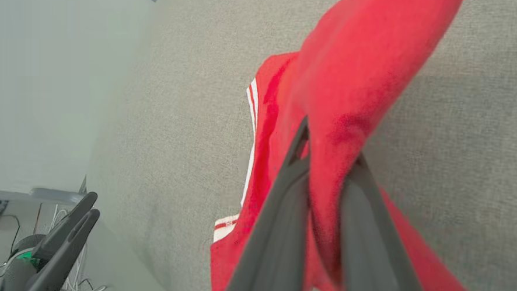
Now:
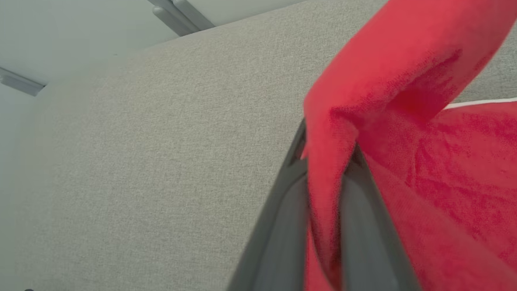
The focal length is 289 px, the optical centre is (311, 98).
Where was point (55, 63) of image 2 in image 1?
out of view
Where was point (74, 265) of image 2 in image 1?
[191, 173]
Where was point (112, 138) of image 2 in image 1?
[242, 41]
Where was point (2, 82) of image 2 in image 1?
out of view
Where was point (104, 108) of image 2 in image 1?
[233, 8]
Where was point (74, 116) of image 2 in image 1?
[199, 14]
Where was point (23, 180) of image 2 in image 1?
[145, 74]
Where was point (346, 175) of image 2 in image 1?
on the gripper
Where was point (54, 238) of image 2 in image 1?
[172, 138]
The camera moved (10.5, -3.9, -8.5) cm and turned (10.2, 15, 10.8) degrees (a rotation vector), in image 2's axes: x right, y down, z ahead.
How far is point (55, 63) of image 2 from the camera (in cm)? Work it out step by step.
Same point in image 1: out of view, so can't triangulate
Estimated depth ≈ 99.2 cm
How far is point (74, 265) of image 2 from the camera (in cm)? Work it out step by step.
Same point in image 1: (191, 173)
Lens distortion: too large to triangulate
Estimated depth ≈ 33.6 cm
